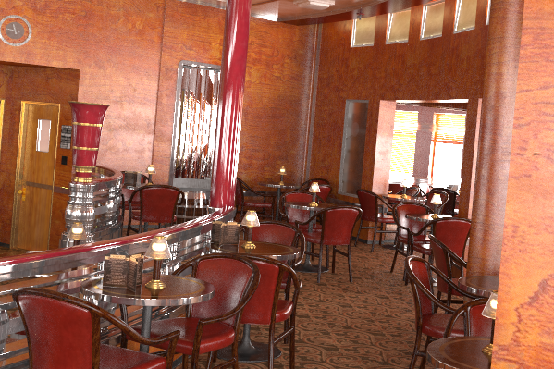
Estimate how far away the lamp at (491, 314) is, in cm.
337.5
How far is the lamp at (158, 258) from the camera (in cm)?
406.8
